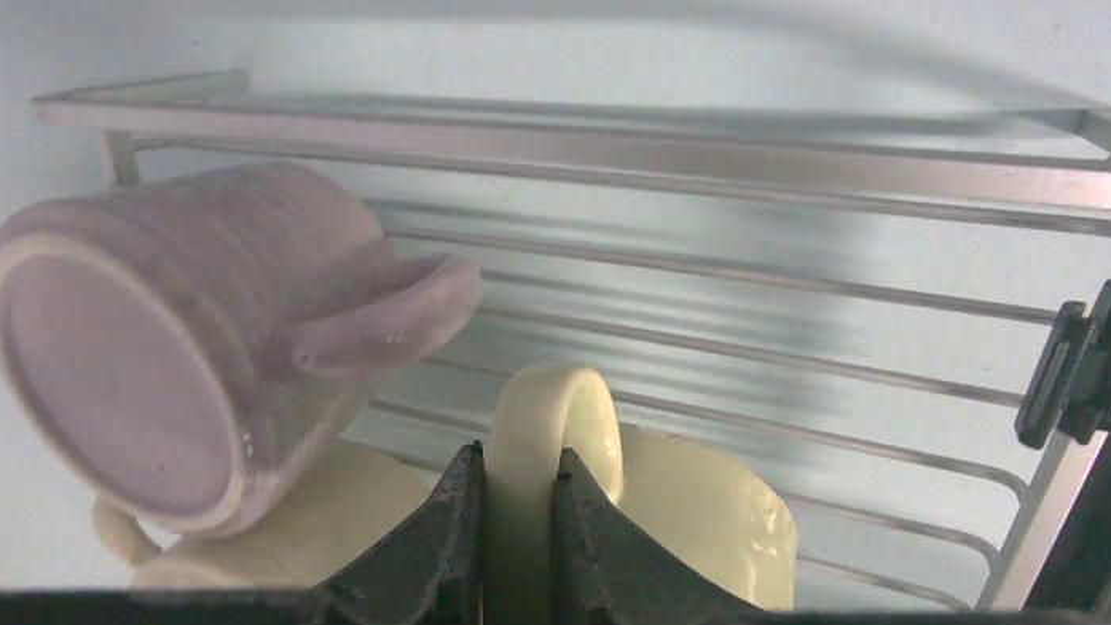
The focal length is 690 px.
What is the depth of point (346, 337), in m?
0.165
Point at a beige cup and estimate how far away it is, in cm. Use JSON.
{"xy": [209, 310], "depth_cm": 16.2}
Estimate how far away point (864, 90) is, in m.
0.199
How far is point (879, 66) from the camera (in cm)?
19.5
